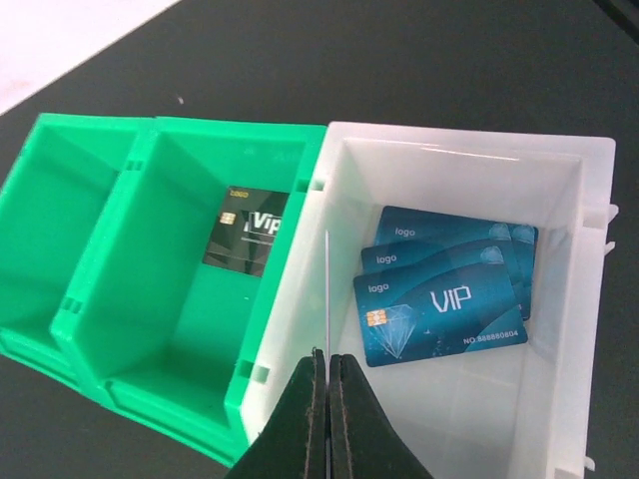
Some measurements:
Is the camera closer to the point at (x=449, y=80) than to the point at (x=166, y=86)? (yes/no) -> yes
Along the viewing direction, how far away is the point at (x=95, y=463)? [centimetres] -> about 26.8 cm
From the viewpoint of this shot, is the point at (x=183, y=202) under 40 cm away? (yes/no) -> yes
